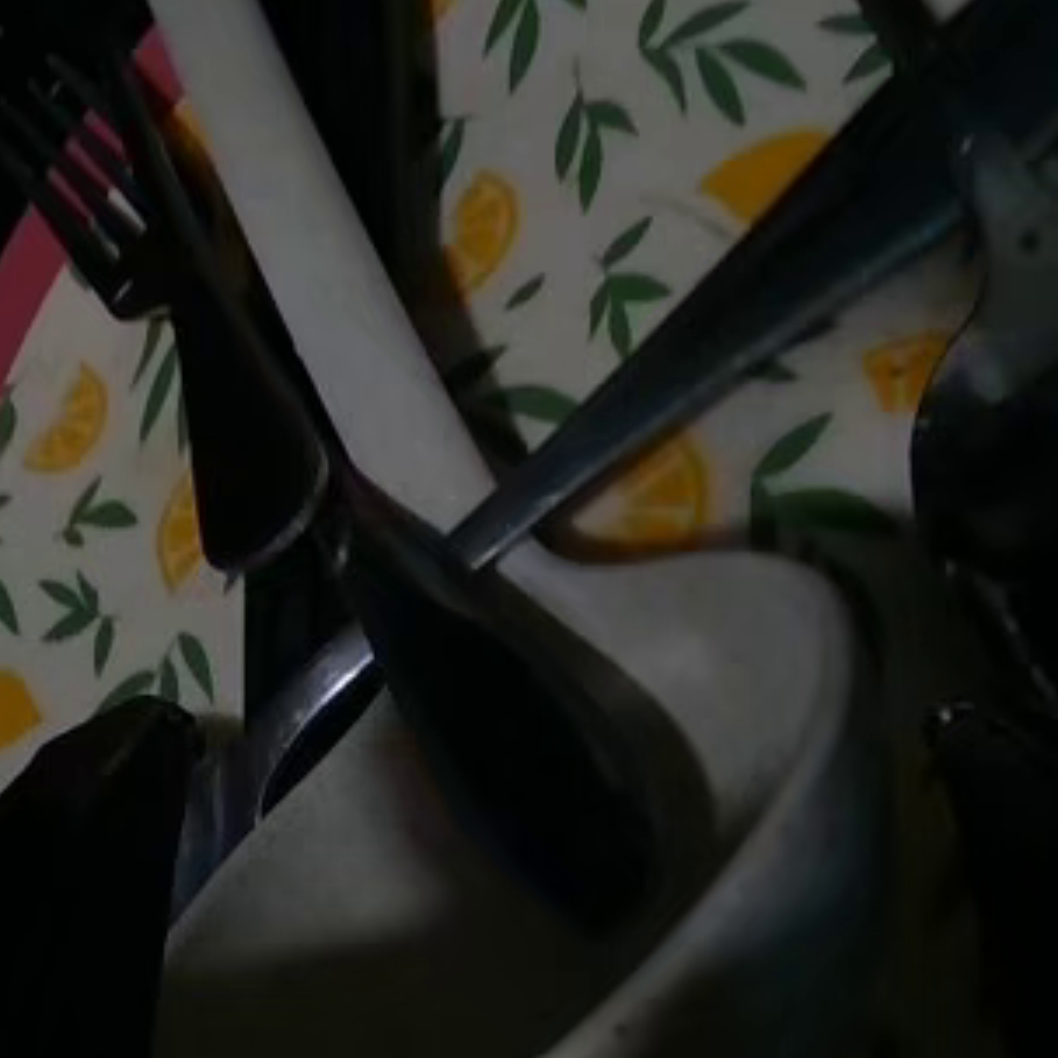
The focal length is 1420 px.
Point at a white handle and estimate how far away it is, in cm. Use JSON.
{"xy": [350, 326], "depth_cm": 16.9}
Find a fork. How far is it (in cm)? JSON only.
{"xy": [256, 448], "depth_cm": 16.6}
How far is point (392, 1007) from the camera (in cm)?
12.7
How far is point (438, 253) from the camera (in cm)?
18.5
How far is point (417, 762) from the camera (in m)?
0.139
